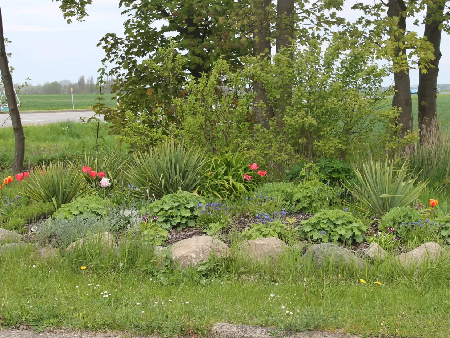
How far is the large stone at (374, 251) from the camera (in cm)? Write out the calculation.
Edges: (363, 253), (388, 253)
Actual span ≈ 23.8 cm
Apparent span = 388 − 363 = 25 px
Focal length ≈ 520 px
Distance from the camera = focal length × actual span / apparent span = 520 × 23.8 / 25 = 495.0 cm
